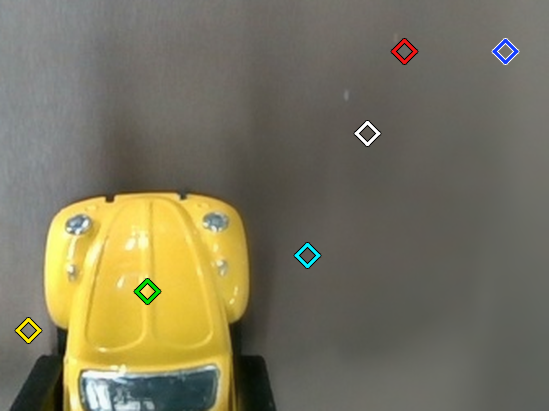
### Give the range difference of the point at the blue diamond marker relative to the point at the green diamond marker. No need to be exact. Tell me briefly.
4cm.

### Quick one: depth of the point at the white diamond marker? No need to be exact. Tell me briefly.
Approximately 16cm.

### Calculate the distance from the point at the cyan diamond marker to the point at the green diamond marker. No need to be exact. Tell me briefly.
5cm or so.

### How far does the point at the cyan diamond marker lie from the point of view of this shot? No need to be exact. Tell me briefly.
Somewhere near 17cm.

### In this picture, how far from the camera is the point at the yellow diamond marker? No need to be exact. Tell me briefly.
16cm.

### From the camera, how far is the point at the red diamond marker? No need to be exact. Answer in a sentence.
The depth is 16cm.

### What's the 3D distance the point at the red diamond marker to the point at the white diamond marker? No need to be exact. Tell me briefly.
Somewhere around 2cm.

